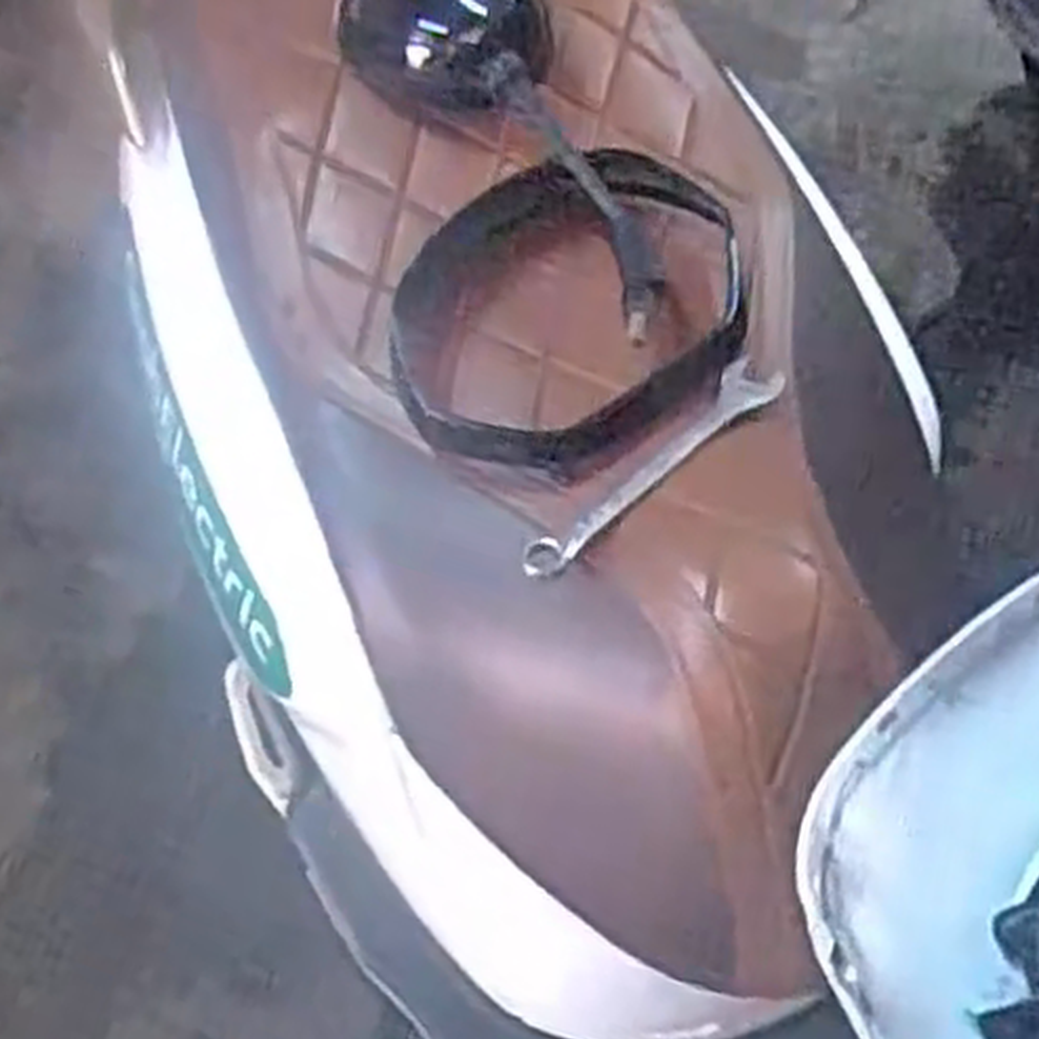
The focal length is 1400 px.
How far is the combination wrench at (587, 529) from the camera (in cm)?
67.1
